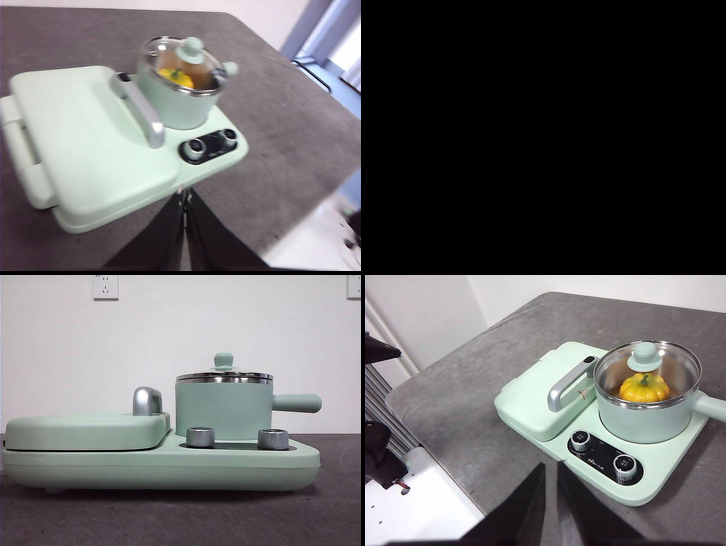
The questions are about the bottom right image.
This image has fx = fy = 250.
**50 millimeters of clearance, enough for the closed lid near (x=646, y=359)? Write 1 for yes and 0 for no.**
0

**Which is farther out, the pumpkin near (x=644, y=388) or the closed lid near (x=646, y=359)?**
the pumpkin

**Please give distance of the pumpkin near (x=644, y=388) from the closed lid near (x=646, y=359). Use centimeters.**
approximately 7.0 centimeters

